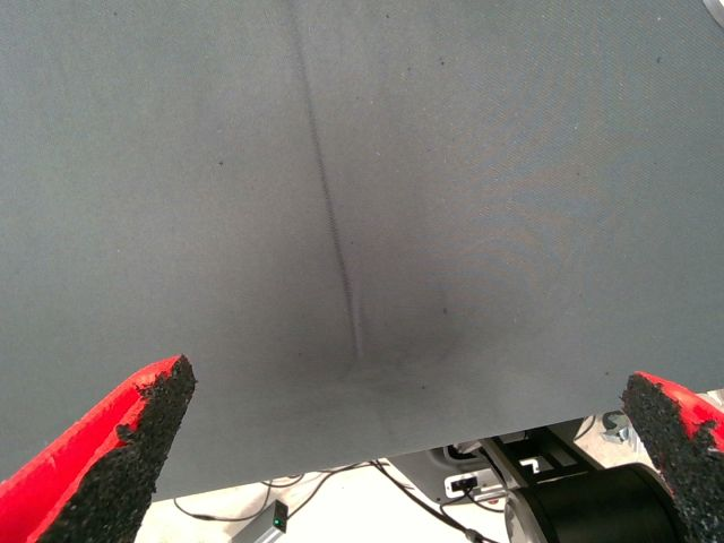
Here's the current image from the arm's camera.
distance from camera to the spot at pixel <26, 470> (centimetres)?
Around 6.3 centimetres.
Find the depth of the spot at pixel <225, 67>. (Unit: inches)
Depth: 7.1 inches.
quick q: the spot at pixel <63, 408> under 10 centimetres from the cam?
No
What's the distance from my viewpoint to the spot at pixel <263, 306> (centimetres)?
I'd say 21.5 centimetres.
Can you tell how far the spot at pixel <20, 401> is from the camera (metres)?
Depth: 0.218 metres.
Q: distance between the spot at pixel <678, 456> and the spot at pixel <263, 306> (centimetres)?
Somewhere around 17.5 centimetres.
